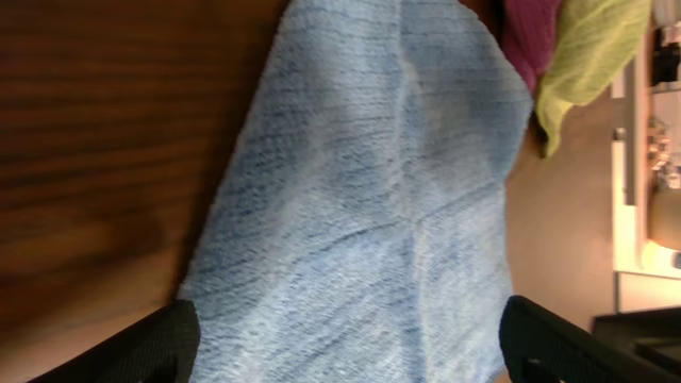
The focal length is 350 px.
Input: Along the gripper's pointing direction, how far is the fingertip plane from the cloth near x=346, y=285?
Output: 6.8 cm
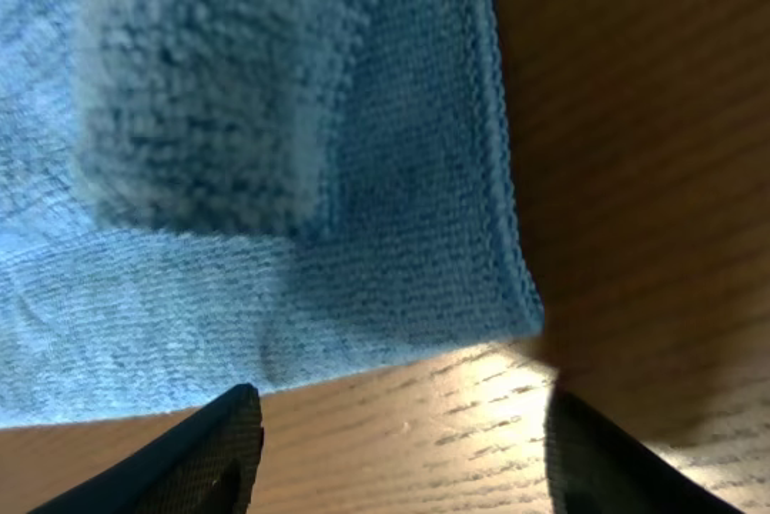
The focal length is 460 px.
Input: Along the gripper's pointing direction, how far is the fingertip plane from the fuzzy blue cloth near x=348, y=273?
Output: 1.0 cm
